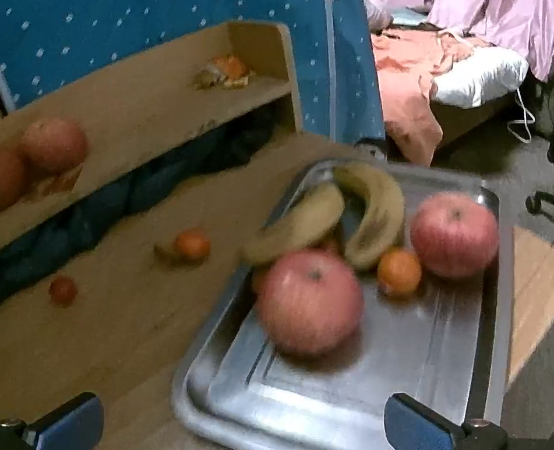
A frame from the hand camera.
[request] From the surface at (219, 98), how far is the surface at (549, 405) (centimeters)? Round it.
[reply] roughly 105 cm
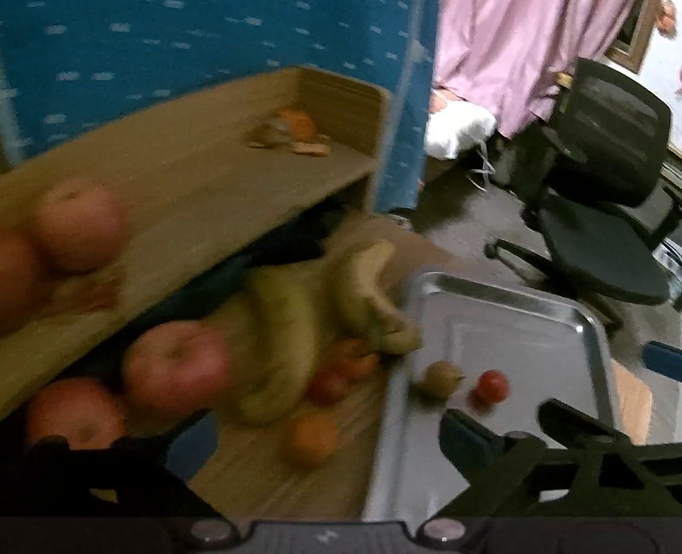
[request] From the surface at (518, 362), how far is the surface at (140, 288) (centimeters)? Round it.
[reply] roughly 29 cm
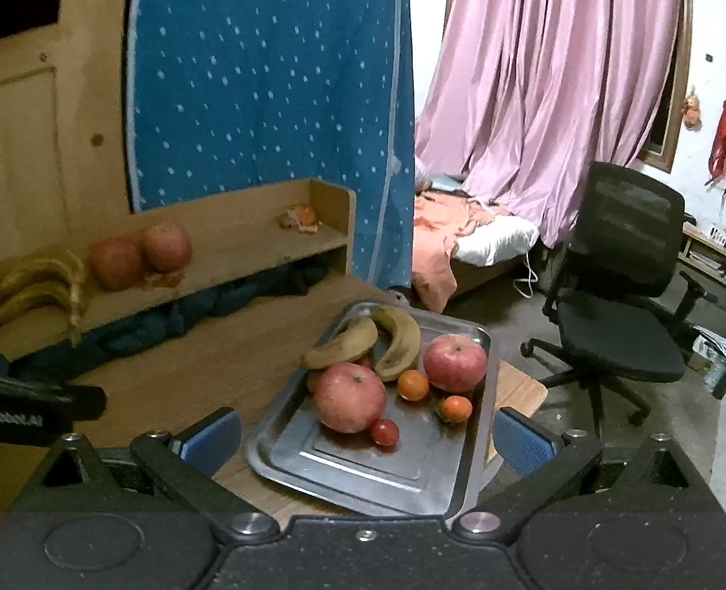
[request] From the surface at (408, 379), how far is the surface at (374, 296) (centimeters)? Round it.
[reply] roughly 21 cm
